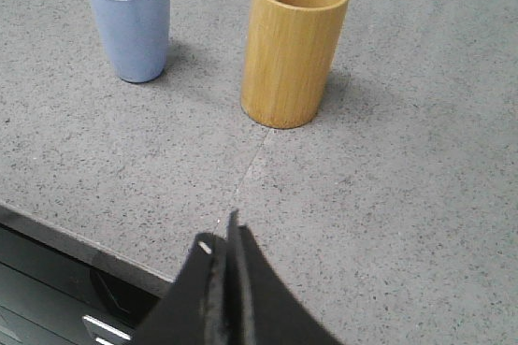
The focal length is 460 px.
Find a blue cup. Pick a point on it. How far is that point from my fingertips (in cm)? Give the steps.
Where the fingertips would meet: pixel (227, 266), depth ≈ 11.7 cm
Blue cup: pixel (132, 24), depth ≈ 42.3 cm
Forward = object depth − fingertip depth = 42.3 − 11.7 = 30.6 cm
Right of the fingertips ≈ -8.0 cm
Down from the fingertips ≈ -13.7 cm
Straight-line distance = √(forward² + right² + down²) = √(30.6² + (-8.0)² + (-13.7)²) = 34.5 cm
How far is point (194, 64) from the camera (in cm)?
51.3
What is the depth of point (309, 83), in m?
0.410
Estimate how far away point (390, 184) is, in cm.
40.5
